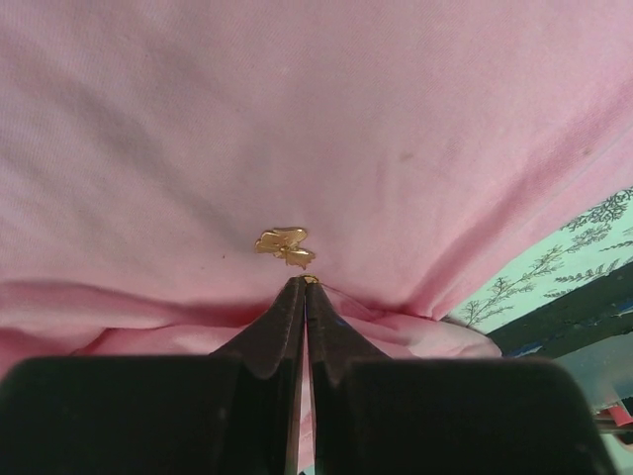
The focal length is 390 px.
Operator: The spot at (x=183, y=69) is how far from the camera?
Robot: ~0.096 metres
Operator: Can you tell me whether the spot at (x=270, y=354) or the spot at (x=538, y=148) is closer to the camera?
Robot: The spot at (x=270, y=354)
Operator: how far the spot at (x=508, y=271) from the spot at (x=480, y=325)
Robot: ~0.068 metres
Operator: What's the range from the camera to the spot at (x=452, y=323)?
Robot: ~0.254 metres
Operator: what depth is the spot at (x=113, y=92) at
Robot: ~0.097 metres
